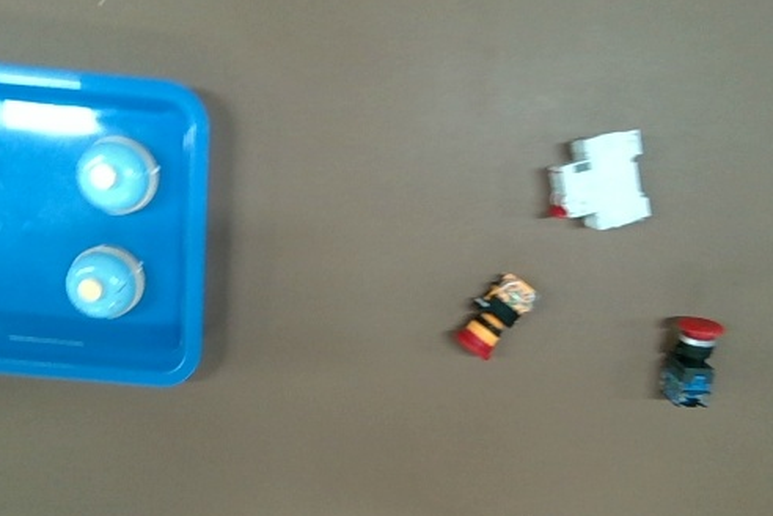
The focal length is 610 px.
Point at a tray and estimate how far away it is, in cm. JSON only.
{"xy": [0, 232], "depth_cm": 55.1}
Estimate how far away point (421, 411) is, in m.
0.593
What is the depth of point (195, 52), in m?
0.514
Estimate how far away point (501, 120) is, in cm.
52.6
